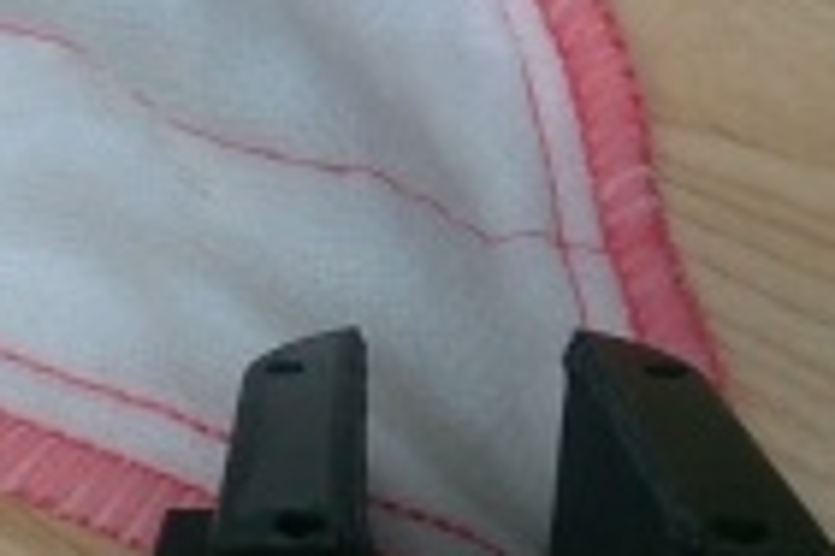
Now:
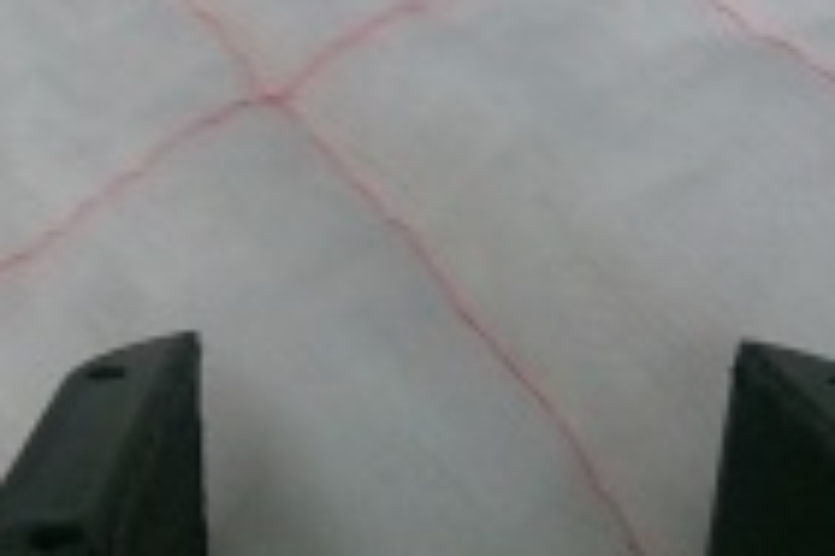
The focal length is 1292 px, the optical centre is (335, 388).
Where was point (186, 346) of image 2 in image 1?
on the gripper
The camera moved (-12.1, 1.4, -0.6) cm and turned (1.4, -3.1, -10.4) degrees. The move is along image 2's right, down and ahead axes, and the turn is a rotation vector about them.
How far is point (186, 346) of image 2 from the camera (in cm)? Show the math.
In image 1: it moves with the camera, so can't triangulate
Depth by eye ≈ 9.3 cm
